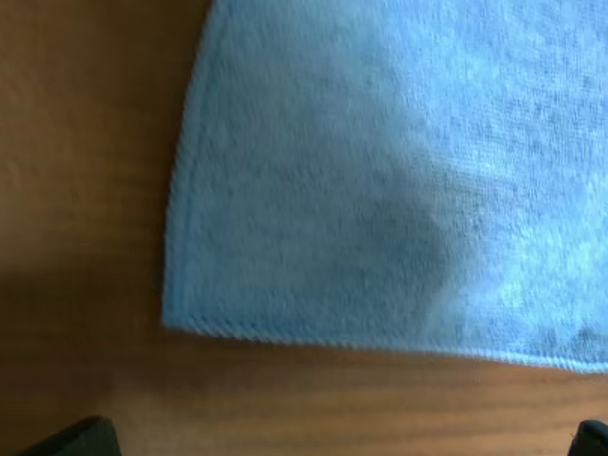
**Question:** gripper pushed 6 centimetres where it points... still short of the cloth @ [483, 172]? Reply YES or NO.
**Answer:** YES

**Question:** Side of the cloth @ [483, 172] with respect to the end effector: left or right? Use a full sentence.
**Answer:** With respect to the fingers, the cloth @ [483, 172] is located on the right.

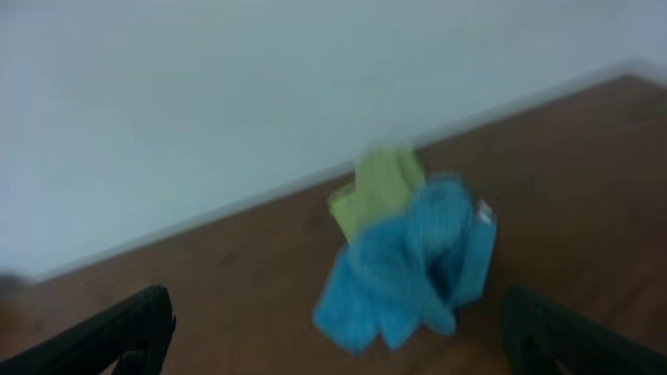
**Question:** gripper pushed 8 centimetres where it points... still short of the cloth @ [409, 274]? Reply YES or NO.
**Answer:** YES

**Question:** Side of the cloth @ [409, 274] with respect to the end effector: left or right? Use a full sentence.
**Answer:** With respect to the fingers, the cloth @ [409, 274] is located on the right.

